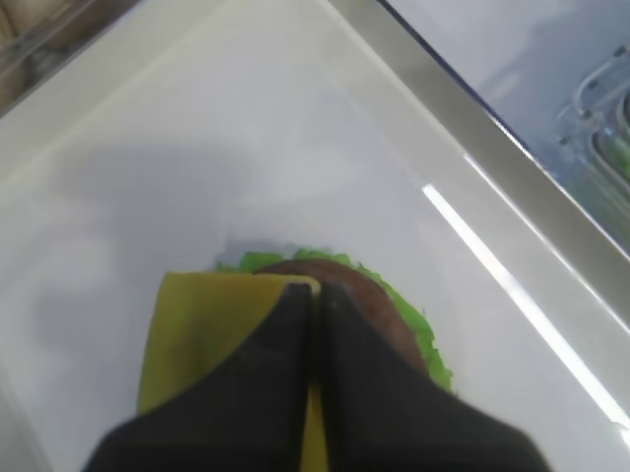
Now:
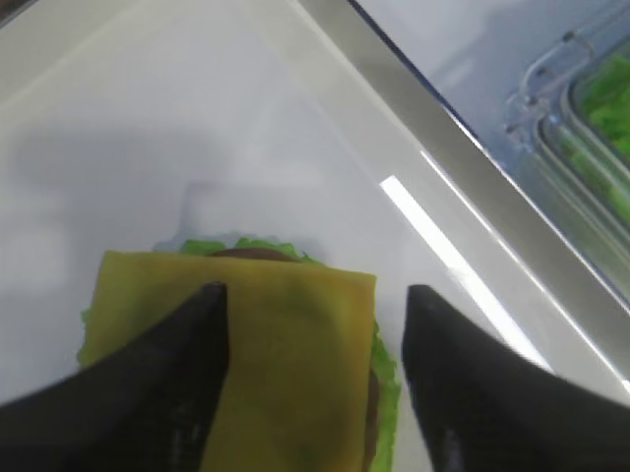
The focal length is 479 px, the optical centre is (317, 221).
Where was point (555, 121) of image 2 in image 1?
[610, 133]
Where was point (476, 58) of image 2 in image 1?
[525, 68]
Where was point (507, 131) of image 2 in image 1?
[560, 142]
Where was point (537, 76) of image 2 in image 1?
[590, 88]
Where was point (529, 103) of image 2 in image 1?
[583, 116]
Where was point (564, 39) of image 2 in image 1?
[616, 55]
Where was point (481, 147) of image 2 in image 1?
[532, 158]
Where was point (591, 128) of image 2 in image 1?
out of view
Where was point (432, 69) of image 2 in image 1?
[480, 80]
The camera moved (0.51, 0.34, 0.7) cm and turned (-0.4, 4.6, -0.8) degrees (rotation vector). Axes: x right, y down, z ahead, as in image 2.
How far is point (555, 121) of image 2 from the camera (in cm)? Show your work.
Match in image 1: (610, 133)
Lens distortion: small
Corrected for the turn = (610, 133) rotated by (0.4, -4.6, 0.8) degrees = (561, 137)
Disparity in y = 137 - 121 = 16 px
Pixels from centre = 137 - 221 = -84 px
Depth = (focal length * move down - pixels from centre * move ahead) / disparity = (479 * 0.34 - (-84) * 0.7) / 16 = (162.86 - (-58.8)) / 16 = 221.66 / 16 = 13.9 cm
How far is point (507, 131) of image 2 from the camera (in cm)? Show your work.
Match in image 1: (560, 142)
Lens distortion: small
Corrected for the turn = (560, 142) rotated by (0.4, -4.6, 0.8) degrees = (515, 145)
Disparity in y = 145 - 131 = 14 px
Pixels from centre = 145 - 221 = -76 px
Depth = (focal length * move down - pixels from centre * move ahead) / disparity = (479 * 0.34 - (-76) * 0.7) / 14 = (162.86 - (-53.2)) / 14 = 216.06 / 14 = 15.4 cm
